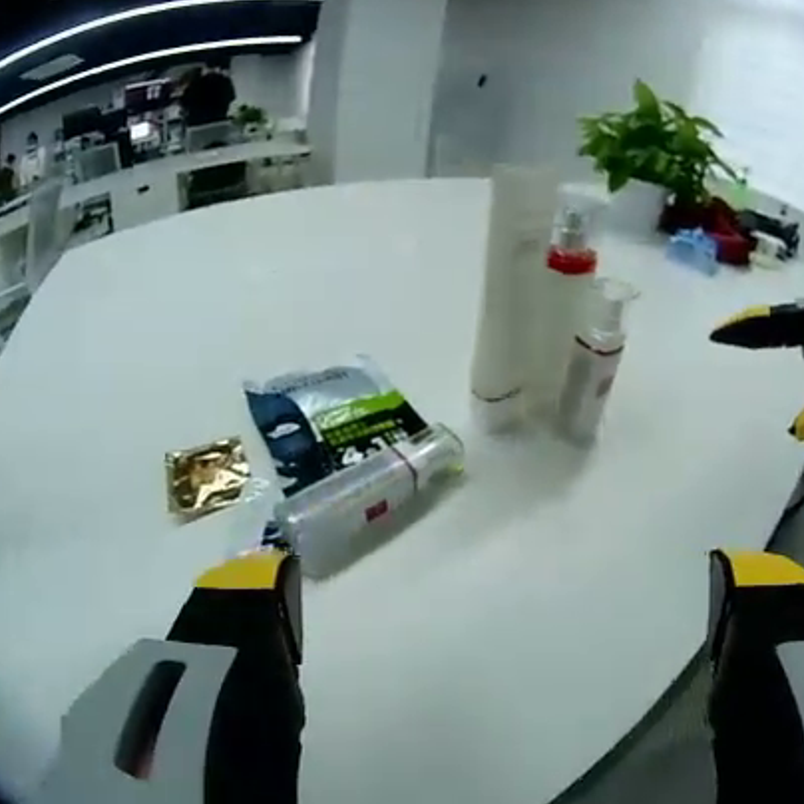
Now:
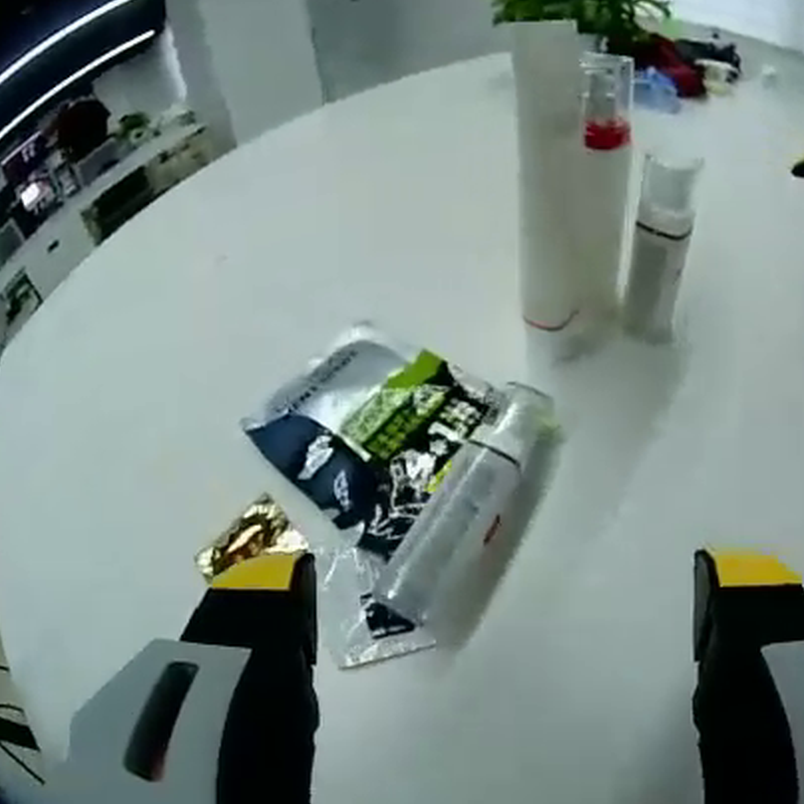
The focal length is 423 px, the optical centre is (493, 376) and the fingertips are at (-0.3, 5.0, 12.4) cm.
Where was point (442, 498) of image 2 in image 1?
[350, 475]
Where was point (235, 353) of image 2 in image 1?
[259, 340]
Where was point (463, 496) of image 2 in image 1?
[367, 481]
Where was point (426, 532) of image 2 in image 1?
[330, 495]
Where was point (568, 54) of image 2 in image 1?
[546, 190]
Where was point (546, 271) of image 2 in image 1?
[490, 355]
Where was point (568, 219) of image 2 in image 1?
[517, 317]
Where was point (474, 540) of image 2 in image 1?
[359, 510]
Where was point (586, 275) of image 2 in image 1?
[527, 370]
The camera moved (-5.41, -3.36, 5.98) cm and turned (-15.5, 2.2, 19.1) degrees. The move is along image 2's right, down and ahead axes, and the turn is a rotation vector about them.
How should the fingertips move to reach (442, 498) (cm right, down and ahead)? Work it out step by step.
In image 1: (350, 475)
Lens distortion: small
With the camera's turn undone = (350, 475) rotated by (15.5, -2.2, -19.1) degrees = (359, 404)
Disparity in y = 404 - 498 = -94 px
Pixels from centre = 404 - 376 = 28 px
Depth = (focal length * move down - pixels from centre * move ahead) / disparity = (423 * (-3.36) - 28 * 5.98) / (-94) = (-1421.28 - 167.44) / (-94) = -1588.72 / (-94) = 16.9 cm
Right of the camera = (x - centre x) * depth / focal length = (442 - 493) * 16.9 / 423 = -2.0 cm
Down from the camera = (y - centre y) * depth / focal length = (498 - 376) * 16.9 / 423 = 4.9 cm
Offset = (right, down, depth) - fingertips = (-2.0, 4.9, 16.9) - (-0.3, 5.0, 12.4) = (-1.7, -0.1, 4.5) cm
Between the fingers? no
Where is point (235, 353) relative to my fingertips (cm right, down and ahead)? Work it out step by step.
In image 1: (259, 340)
Lens distortion: too large to triangulate
Estimated depth ~ 28.9 cm
Right of the camera ~ -20.4 cm
Down from the camera ~ -1.9 cm
Offset = (right, down, depth) - fingertips = (-20.4, -1.9, 28.9) - (-0.3, 5.0, 12.4) = (-20.1, -6.9, 16.5) cm
Between the fingers? no
